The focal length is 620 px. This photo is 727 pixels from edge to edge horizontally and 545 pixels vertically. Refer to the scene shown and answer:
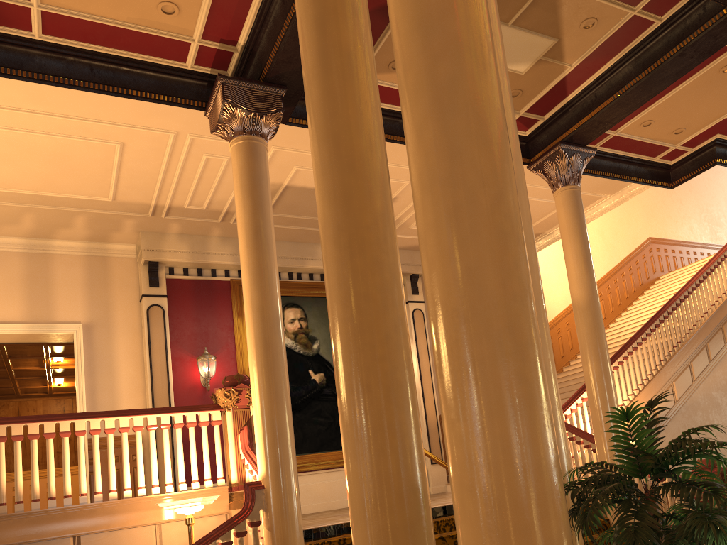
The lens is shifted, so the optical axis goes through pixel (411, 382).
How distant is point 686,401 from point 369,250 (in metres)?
9.30

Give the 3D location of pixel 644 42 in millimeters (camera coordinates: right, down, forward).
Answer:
(2443, -3649, 6631)

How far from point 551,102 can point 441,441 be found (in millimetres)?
6515

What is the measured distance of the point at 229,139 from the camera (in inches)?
240

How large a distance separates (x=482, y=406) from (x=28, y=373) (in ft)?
40.4

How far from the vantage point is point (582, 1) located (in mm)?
5942

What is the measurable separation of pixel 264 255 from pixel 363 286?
3513mm

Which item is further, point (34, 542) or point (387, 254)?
point (34, 542)

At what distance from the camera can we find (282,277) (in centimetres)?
1126

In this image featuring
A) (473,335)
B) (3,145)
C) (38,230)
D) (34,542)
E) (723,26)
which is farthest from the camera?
(38,230)

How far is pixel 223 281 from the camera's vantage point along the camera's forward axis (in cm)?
1068

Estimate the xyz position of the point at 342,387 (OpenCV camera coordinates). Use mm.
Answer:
(-296, 20, 2628)

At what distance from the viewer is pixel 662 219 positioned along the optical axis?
1735 centimetres

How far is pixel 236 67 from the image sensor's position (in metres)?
6.19

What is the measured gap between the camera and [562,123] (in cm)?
786

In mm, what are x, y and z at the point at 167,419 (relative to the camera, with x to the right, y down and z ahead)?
(-2538, 388, 6411)

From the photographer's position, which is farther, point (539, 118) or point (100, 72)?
point (539, 118)

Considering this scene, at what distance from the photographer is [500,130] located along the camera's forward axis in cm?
201

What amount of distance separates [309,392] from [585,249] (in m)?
5.41

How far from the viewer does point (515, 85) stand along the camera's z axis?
7.13 m

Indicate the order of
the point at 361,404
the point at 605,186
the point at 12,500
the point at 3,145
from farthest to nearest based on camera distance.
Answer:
1. the point at 12,500
2. the point at 605,186
3. the point at 3,145
4. the point at 361,404

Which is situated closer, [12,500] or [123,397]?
[123,397]

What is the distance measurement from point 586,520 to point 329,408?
9.33 metres
